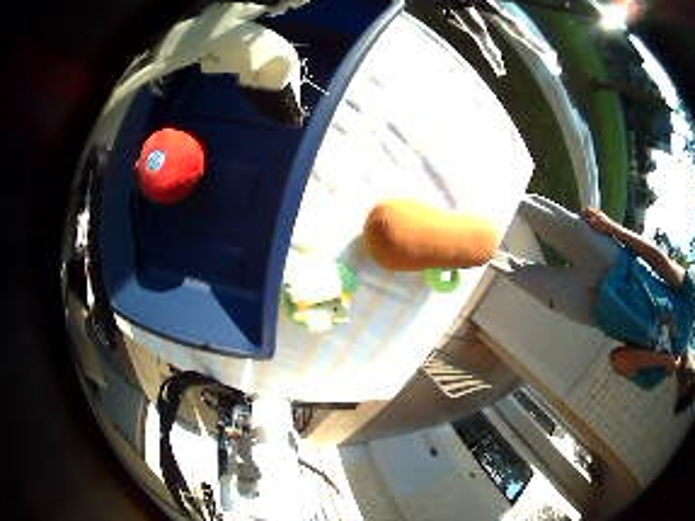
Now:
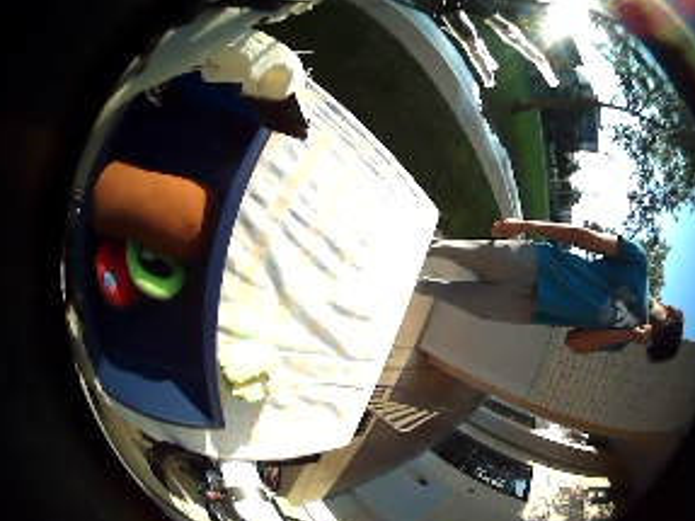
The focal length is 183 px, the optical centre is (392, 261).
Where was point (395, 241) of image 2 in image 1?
[491, 183]
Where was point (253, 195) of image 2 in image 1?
[348, 102]
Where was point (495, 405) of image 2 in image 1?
[523, 399]
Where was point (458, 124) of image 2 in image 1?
[539, 88]
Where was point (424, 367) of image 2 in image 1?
[471, 340]
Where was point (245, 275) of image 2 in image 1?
[330, 187]
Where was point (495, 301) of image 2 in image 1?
[566, 283]
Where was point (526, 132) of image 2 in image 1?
[607, 112]
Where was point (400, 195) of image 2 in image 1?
[499, 134]
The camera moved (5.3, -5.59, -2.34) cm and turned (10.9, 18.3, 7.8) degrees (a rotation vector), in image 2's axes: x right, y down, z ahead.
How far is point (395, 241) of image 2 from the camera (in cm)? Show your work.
In image 1: (491, 183)
Lens distortion: too large to triangulate
Estimated depth: about 38.5 cm
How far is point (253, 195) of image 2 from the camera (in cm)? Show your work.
In image 1: (348, 102)
Lens distortion: too large to triangulate
Estimated depth: about 19.4 cm
